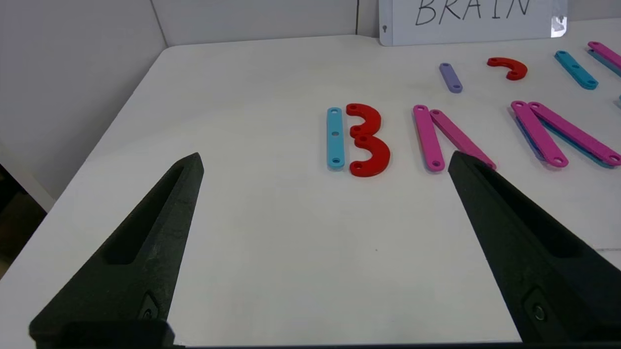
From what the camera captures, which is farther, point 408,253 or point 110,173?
point 110,173

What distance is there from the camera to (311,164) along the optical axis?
1.248 ft

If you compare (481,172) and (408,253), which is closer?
(481,172)

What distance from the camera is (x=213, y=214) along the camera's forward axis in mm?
335

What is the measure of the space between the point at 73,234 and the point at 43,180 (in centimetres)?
13.4

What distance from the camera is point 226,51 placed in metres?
0.61

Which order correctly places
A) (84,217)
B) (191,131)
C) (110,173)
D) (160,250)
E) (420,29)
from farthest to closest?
1. (420,29)
2. (191,131)
3. (110,173)
4. (84,217)
5. (160,250)

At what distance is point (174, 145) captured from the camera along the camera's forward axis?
41.7cm

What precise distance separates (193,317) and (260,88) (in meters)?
0.35

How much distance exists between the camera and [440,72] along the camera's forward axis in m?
0.51

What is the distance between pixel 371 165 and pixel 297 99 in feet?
0.58

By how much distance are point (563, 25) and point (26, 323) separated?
85.7 centimetres

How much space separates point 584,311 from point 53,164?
525mm

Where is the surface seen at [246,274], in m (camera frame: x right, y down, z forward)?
(-0.057, 0.089, 0.286)

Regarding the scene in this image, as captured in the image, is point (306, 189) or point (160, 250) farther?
point (306, 189)

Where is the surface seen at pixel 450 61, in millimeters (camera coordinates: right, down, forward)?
(234, -189, 534)

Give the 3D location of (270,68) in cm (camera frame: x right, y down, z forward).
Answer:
(-6.9, -18.4, 55.1)

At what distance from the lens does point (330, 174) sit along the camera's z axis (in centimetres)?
36.7

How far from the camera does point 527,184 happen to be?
344 millimetres

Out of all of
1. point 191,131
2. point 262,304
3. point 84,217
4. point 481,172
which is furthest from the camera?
point 191,131

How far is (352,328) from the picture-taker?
249mm

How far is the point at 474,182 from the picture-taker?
0.343ft

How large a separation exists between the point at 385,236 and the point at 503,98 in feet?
0.99
